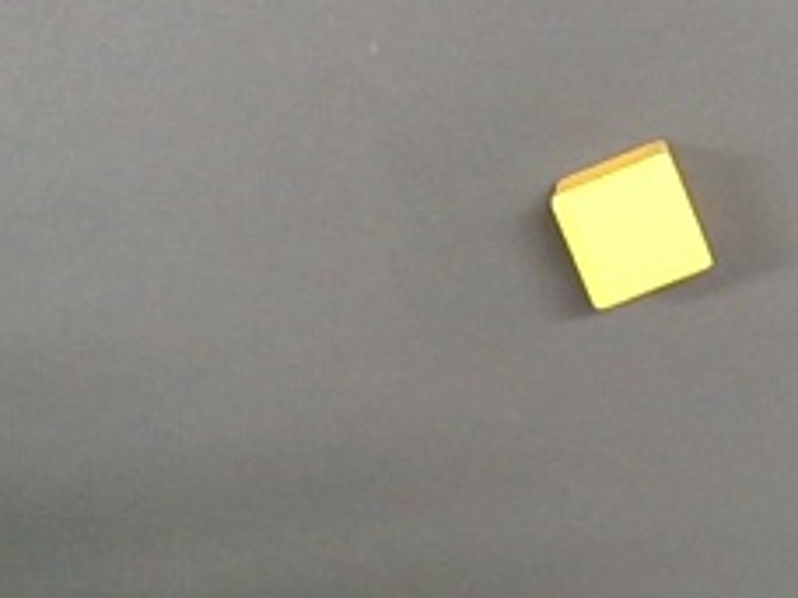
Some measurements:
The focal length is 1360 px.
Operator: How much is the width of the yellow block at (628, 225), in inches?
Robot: Just about 1.9 inches.
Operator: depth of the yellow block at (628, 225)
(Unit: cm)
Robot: Close to 53.9 centimeters.
